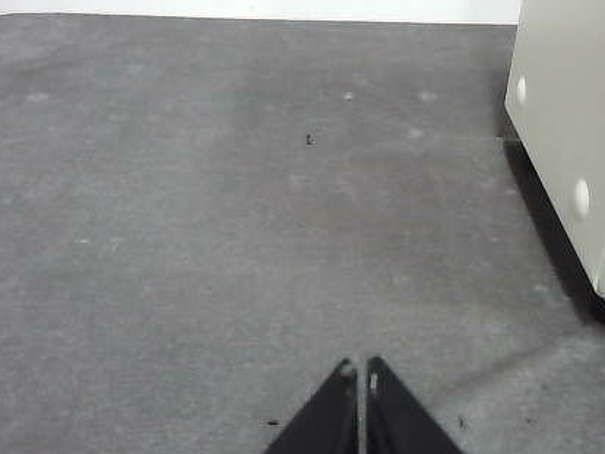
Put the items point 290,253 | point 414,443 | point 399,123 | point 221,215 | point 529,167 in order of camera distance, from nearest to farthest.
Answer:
point 414,443
point 290,253
point 221,215
point 529,167
point 399,123

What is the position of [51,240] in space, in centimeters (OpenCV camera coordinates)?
(-13.2, 0.7, 36.8)

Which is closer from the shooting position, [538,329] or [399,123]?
[538,329]

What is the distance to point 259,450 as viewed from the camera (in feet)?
0.816

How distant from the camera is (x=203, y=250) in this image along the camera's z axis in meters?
0.356

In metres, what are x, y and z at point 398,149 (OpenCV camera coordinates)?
(0.066, -0.053, 0.451)

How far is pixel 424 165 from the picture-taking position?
1.410 feet

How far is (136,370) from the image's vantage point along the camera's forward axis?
0.937ft

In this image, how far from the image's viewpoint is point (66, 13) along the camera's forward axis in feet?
2.360

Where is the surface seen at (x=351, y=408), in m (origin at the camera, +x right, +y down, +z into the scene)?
(0.008, 0.028, 0.102)

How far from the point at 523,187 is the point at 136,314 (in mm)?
240

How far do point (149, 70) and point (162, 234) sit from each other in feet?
0.840

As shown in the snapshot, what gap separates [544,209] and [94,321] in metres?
0.252

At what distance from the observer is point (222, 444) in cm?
25.2

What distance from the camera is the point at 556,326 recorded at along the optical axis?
0.975ft

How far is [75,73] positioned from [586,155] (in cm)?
43.9

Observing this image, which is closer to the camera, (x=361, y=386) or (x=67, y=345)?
(x=361, y=386)

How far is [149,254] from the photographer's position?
1.165ft

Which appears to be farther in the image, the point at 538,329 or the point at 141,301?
the point at 141,301

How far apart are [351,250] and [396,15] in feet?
1.388

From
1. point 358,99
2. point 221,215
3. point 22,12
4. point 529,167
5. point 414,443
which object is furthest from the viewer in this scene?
point 22,12

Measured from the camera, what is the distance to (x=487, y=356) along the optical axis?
0.929ft
